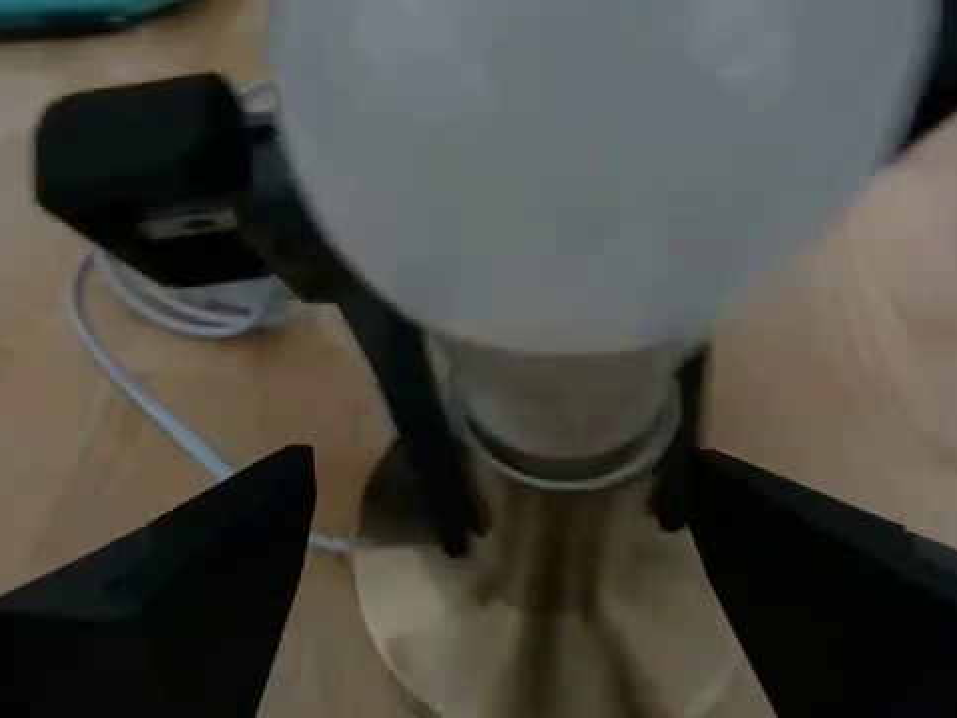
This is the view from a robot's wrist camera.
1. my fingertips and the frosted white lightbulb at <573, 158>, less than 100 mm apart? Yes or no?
yes
